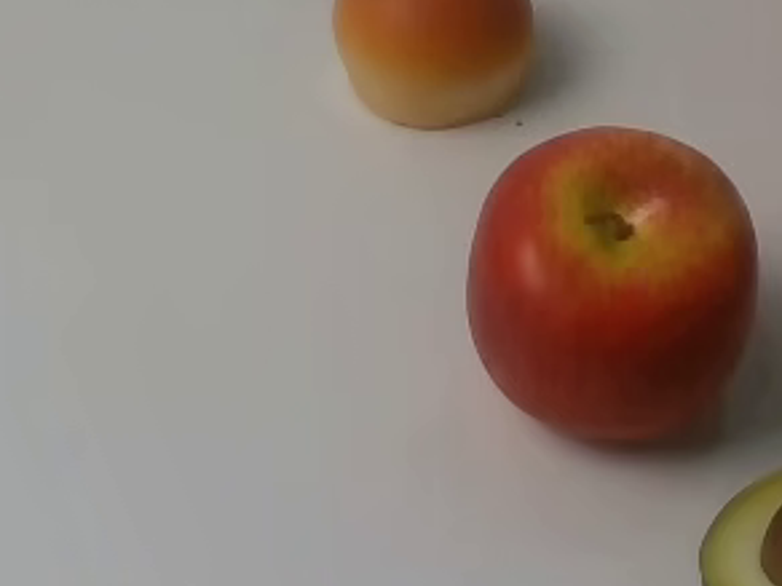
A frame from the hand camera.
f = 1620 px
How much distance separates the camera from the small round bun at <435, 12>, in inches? I'd say 20.7 inches.
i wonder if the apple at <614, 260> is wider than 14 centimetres No
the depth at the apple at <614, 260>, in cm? Looks like 42.4 centimetres.
